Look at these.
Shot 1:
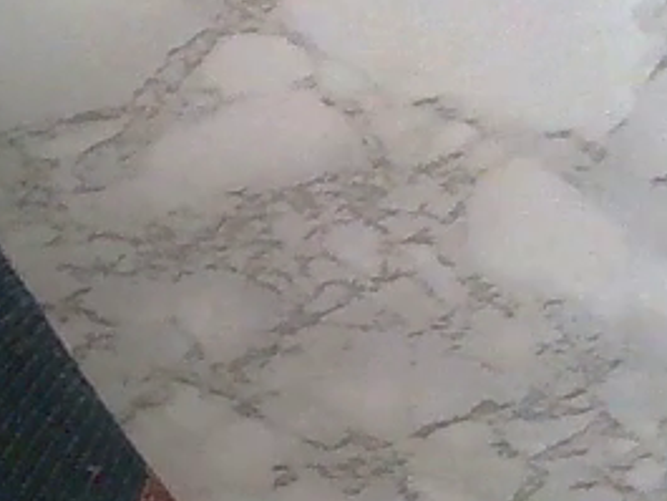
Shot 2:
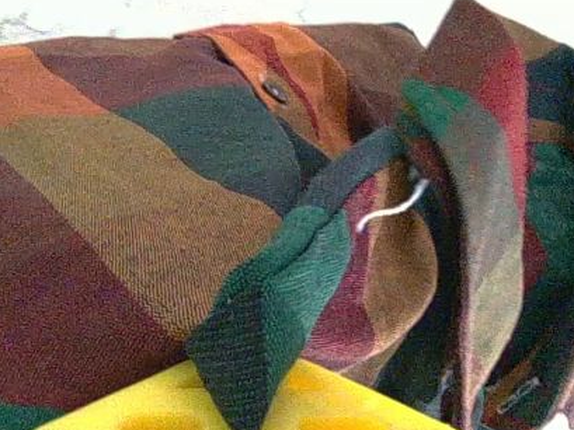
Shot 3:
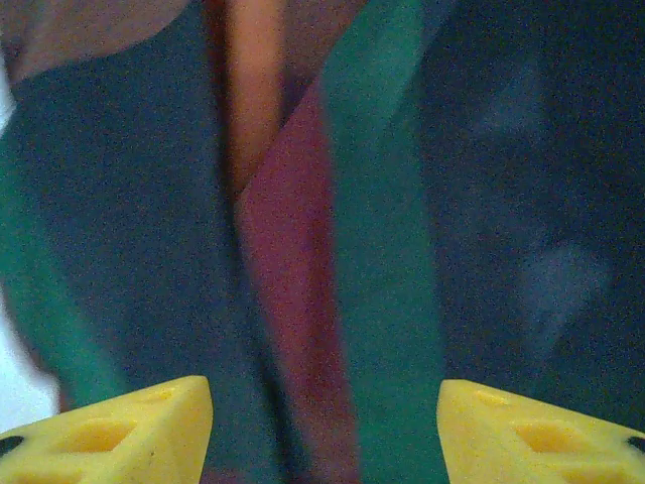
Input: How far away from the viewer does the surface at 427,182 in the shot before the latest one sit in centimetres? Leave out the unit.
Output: 13.7
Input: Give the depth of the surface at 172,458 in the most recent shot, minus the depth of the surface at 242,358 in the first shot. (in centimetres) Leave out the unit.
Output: -9.2
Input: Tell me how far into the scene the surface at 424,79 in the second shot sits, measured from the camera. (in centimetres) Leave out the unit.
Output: 15.1
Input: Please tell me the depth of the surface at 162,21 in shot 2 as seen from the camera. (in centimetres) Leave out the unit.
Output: 26.5
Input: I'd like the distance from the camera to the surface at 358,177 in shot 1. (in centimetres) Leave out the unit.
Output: 17.0
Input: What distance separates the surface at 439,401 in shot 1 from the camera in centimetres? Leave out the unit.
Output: 16.5
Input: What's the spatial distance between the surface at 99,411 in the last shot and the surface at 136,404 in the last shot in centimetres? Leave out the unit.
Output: 0.6
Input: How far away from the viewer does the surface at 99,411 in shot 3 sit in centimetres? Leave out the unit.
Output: 7.2
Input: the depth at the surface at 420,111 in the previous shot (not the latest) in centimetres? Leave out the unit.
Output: 14.1
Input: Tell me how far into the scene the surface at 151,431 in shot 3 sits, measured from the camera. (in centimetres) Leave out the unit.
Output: 6.5
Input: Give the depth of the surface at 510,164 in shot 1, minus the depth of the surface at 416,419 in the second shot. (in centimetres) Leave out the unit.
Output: 10.0
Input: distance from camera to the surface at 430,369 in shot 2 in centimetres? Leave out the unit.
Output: 15.4
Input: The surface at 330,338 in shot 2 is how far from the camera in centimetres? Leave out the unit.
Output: 11.2
